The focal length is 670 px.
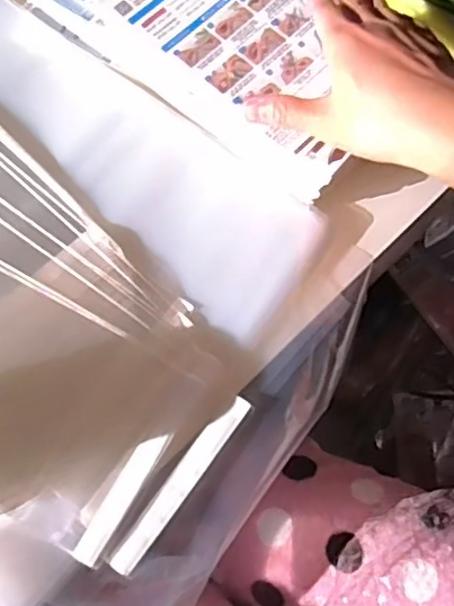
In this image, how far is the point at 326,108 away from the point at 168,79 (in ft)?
0.468

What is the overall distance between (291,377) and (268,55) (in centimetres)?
21.3

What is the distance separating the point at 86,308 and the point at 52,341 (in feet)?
0.094

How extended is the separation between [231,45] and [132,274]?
0.553 ft

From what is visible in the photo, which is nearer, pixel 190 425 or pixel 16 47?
pixel 190 425

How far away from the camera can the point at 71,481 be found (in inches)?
15.03

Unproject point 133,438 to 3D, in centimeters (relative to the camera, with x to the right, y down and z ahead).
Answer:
(-5.5, 7.9, 38.9)

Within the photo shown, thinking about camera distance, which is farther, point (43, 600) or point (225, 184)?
point (225, 184)

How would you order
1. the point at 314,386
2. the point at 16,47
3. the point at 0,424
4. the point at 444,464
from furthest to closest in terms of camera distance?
the point at 444,464 → the point at 16,47 → the point at 314,386 → the point at 0,424

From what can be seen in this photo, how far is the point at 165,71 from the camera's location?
45.1 centimetres

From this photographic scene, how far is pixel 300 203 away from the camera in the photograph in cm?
44.5

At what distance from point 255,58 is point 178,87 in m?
0.055

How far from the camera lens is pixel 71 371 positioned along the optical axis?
39.7cm

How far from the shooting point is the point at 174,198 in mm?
451

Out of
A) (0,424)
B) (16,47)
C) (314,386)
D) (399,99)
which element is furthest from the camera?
(16,47)

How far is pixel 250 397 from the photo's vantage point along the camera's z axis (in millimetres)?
402

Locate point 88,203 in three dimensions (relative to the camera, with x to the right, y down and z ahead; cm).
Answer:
(-9.1, -6.5, 43.3)

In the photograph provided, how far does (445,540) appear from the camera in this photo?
45.5 cm

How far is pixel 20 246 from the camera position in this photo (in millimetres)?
421

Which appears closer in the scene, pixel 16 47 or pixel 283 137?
pixel 283 137

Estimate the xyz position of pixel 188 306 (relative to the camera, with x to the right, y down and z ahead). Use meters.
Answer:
(-0.024, 0.002, 0.421)

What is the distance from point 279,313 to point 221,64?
0.554 ft

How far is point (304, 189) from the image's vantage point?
444 millimetres
